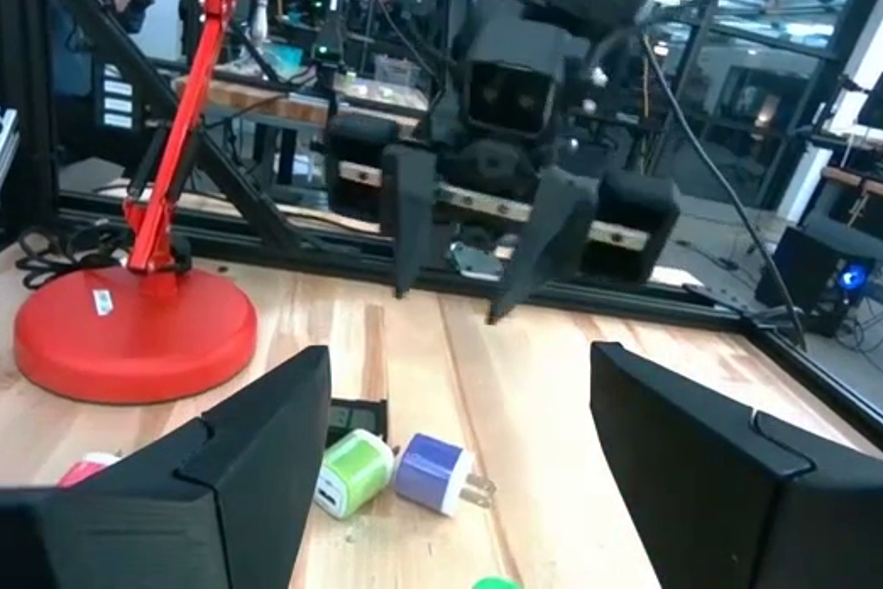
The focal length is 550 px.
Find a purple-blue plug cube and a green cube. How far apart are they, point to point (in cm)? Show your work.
Purple-blue plug cube: at (432, 467), depth ≈ 28.6 cm
Green cube: at (352, 473), depth ≈ 27.3 cm
Gap across the image ≈ 4.0 cm
Depth gap = 28.6 - 27.3 = 1.3 cm
Total distance = √(gap across the image² + depth gap²) = √(4.0² + 1.3²) = 4.2 cm
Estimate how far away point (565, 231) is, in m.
0.266
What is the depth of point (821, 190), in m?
3.477
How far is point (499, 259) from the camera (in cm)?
60.8
